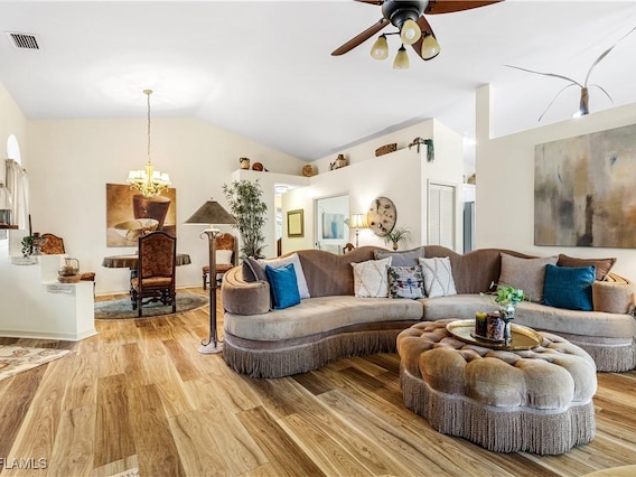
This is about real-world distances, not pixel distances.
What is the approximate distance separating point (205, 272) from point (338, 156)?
11.8 ft

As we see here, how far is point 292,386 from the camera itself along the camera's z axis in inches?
94.8

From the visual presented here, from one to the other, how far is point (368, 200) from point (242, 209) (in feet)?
8.19

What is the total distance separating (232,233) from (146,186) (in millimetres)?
2101

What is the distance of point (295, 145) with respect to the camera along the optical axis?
23.7 feet

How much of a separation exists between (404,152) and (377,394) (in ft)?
13.4

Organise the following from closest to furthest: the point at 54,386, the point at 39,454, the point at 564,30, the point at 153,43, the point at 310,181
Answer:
the point at 39,454
the point at 54,386
the point at 564,30
the point at 153,43
the point at 310,181

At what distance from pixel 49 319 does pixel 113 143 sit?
12.5ft

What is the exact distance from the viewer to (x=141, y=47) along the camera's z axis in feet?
12.3

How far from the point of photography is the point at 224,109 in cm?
609

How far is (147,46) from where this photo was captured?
3.73 metres

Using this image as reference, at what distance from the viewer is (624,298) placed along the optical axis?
259 centimetres

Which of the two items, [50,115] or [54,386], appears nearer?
[54,386]

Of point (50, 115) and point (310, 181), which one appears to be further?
point (310, 181)

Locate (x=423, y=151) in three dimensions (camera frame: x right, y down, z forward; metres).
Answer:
(1.69, -1.38, 5.00)

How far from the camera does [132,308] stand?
4.81 metres

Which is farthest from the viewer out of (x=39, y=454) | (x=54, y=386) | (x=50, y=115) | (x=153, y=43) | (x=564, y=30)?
(x=50, y=115)

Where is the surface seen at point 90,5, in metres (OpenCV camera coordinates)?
(-2.05, -2.11, 2.95)

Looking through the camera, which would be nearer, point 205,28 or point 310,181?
point 205,28

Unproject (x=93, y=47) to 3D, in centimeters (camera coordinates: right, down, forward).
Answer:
(-248, -212, 362)

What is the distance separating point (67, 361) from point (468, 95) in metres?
5.59

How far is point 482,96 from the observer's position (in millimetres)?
4229

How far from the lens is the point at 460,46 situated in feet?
11.4
